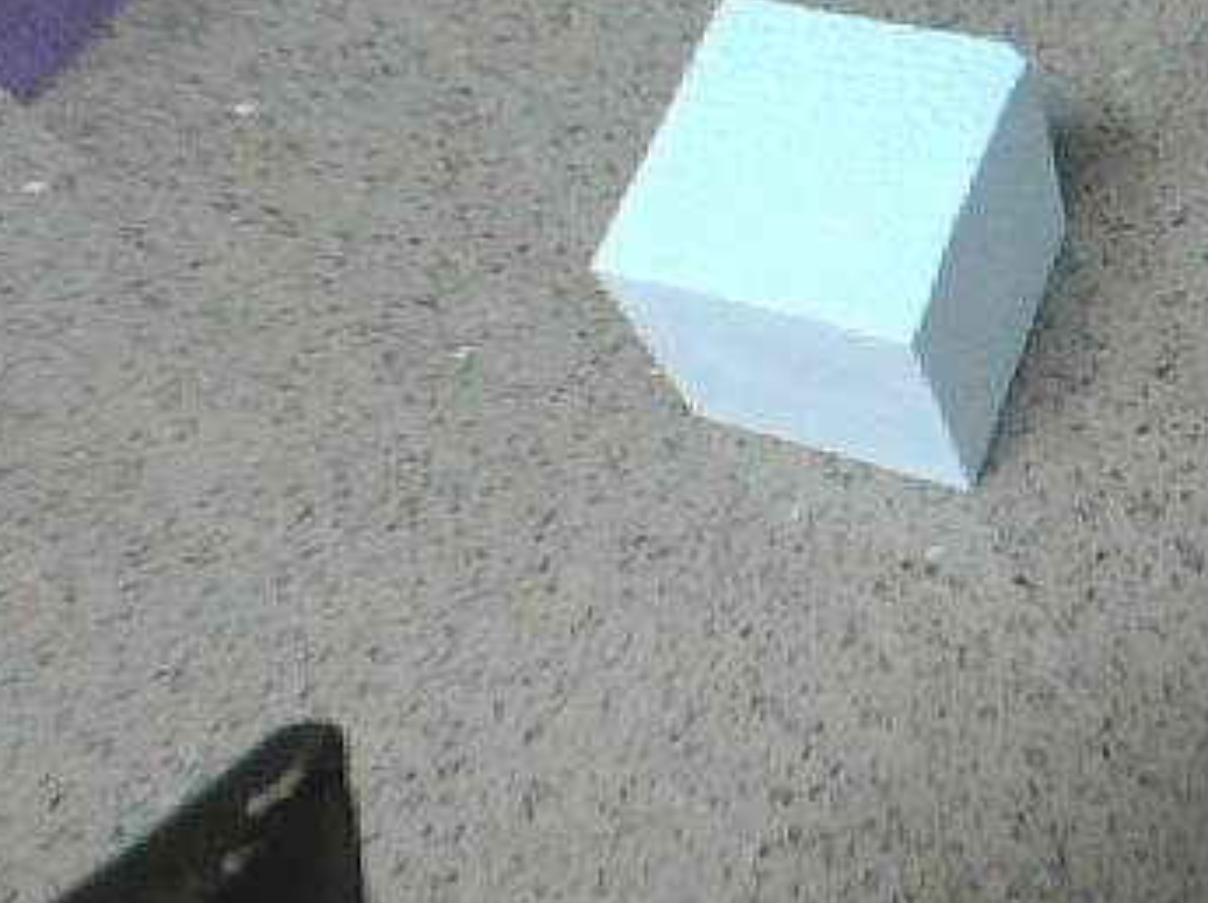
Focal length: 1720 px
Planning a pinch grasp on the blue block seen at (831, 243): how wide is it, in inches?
About 3.2 in.

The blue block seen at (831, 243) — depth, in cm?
About 28.5 cm.

